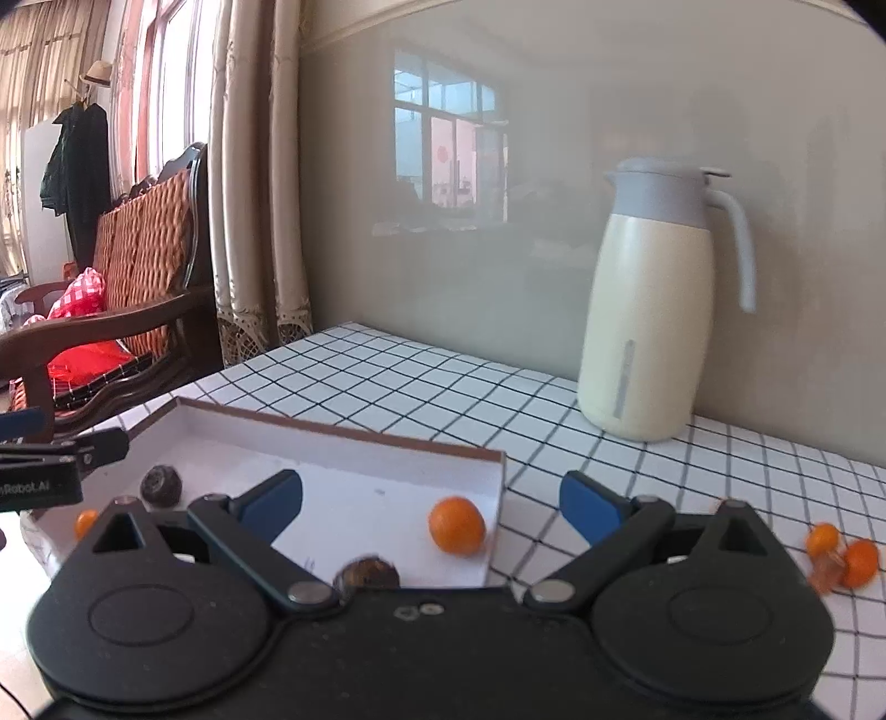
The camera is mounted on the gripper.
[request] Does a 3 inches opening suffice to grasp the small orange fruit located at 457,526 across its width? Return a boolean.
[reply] true
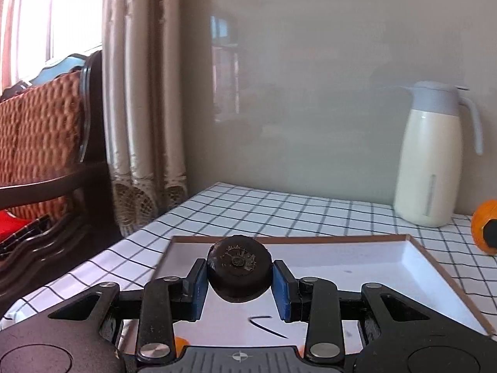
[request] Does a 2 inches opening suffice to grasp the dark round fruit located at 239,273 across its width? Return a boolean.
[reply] true
